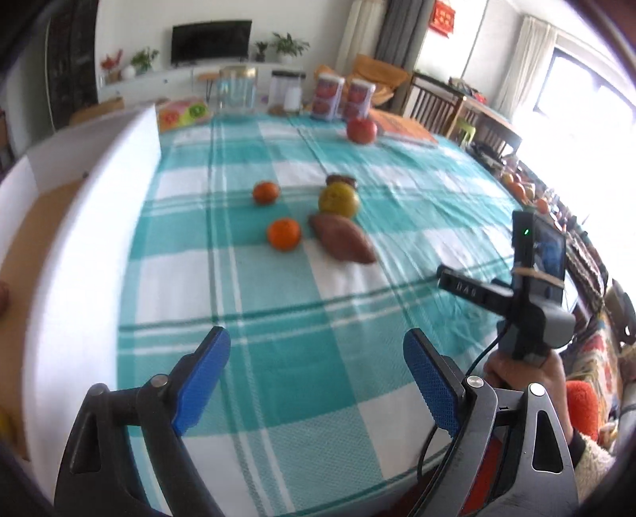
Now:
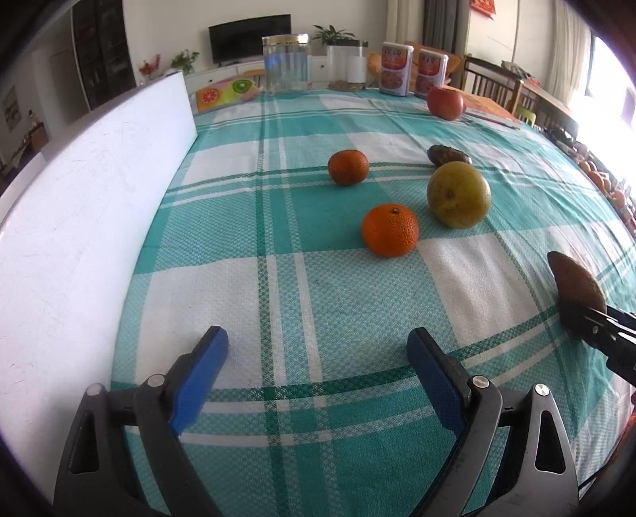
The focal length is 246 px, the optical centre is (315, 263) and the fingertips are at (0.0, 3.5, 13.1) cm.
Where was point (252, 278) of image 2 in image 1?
[204, 260]
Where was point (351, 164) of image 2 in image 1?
[266, 192]
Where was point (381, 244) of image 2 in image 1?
[277, 242]
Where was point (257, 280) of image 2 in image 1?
[208, 262]
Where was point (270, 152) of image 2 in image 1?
[216, 176]
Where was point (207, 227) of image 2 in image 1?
[175, 230]
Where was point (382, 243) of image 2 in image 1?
[277, 242]
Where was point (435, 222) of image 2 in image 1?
[318, 228]
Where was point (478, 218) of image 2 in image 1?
[344, 226]
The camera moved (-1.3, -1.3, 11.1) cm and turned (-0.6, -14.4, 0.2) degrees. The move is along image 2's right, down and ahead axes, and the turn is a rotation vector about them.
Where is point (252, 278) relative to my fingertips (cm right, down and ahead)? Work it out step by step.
Match in image 1: (204, 260)
Lens distortion: too large to triangulate
Depth by eye ≈ 13.7 cm
Right of the camera = (x - centre x) · depth / focal length = (252 - 315) · 13.7 / 246 = -3.5 cm
Down from the camera = (y - centre y) · depth / focal length = (278 - 263) · 13.7 / 246 = 0.8 cm
Offset = (right, down, depth) - fingertips = (-3.5, 0.8, 13.7) - (0.0, 3.5, 13.1) = (-3.5, -2.7, 0.6) cm
If I closed now, would that point be between the fingertips? no
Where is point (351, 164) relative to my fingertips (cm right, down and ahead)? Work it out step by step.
Match in image 1: (266, 192)
Lens distortion: too large to triangulate
Depth by eye ≈ 17.3 cm
Right of the camera ≈ 2.8 cm
Down from the camera ≈ -7.4 cm
Offset = (right, down, depth) - fingertips = (2.8, -7.4, 17.3) - (0.0, 3.5, 13.1) = (2.8, -10.9, 4.2) cm
If I closed now, would that point be between the fingertips? no
